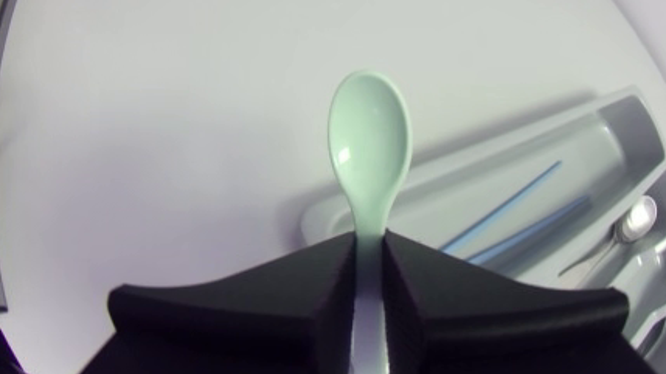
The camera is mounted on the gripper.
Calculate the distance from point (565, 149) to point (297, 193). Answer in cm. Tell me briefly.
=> Taking depth into account, point (565, 149) and point (297, 193) are 24 centimetres apart.
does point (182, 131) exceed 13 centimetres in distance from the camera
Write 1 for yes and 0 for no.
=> 1
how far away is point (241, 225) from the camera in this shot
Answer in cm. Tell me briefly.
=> The estimated depth of point (241, 225) from the camera is 21 centimetres.
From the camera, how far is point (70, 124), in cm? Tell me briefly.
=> The z-distance from the camera to point (70, 124) is 20 centimetres.
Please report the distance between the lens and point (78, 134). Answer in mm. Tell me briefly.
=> In this image, the depth of point (78, 134) is roughly 197 millimetres.
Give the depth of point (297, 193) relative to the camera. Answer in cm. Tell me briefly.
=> Point (297, 193) sits 22 centimetres from the camera.
